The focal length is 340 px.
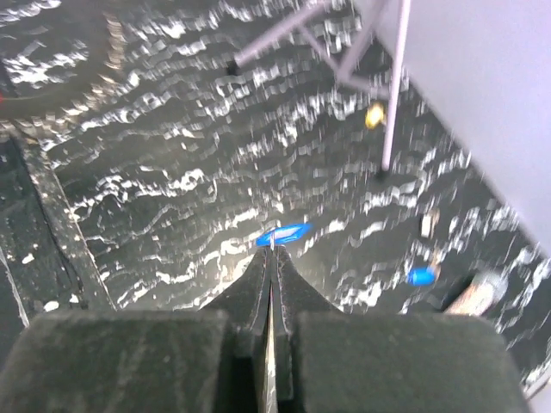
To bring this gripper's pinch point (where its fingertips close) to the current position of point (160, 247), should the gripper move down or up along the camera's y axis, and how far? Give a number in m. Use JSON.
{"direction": "down", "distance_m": 0.036}

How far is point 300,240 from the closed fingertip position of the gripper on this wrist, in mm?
409

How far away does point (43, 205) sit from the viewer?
497 mm

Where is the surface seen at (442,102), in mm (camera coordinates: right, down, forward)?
(344, -222, 694)

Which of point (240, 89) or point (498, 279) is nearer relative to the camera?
point (498, 279)

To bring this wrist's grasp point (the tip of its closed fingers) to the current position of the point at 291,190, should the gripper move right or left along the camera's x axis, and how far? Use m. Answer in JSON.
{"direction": "right", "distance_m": 0.028}

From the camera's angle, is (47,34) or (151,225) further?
(47,34)

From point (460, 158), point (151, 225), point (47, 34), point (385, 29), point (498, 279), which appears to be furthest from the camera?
point (385, 29)

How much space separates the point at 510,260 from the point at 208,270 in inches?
21.77

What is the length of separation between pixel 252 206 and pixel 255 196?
1.9cm

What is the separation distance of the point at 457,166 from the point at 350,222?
0.28 metres

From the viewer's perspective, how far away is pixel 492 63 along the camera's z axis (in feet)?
1.90

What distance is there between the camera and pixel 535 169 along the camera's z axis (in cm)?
59.2

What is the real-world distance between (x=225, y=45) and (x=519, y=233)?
0.68 m

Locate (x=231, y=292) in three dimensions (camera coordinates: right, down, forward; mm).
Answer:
(-12, 23, 92)

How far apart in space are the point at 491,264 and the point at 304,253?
356mm

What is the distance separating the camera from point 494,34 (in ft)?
1.84

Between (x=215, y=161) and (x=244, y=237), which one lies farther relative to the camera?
(x=215, y=161)

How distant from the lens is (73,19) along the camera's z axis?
24.06 inches

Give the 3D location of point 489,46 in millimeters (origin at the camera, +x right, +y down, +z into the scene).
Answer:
(368, -281, 575)

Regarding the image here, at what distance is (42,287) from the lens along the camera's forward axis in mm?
459

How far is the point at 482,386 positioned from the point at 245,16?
2.595 feet

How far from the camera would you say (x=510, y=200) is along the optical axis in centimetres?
65.7

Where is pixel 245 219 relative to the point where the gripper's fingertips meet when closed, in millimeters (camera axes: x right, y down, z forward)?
(-47, -4, 399)

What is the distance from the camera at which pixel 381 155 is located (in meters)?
0.65

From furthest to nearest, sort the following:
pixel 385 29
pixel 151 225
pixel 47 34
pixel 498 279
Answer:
pixel 385 29 → pixel 47 34 → pixel 498 279 → pixel 151 225

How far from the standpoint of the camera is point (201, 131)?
586 millimetres
